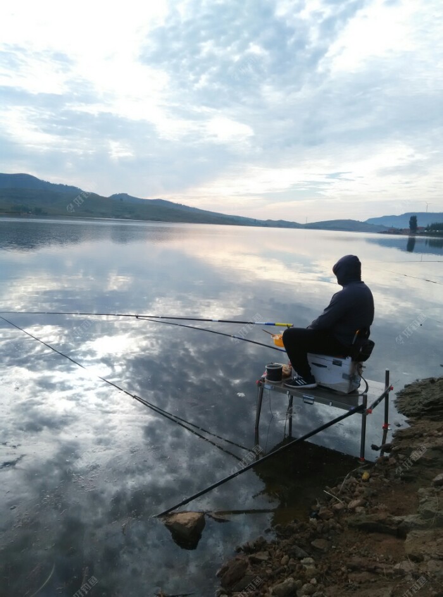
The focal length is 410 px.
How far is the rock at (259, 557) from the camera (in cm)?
408.6
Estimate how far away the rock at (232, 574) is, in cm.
390.2
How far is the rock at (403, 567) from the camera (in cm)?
332.8
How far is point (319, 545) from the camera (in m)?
4.156
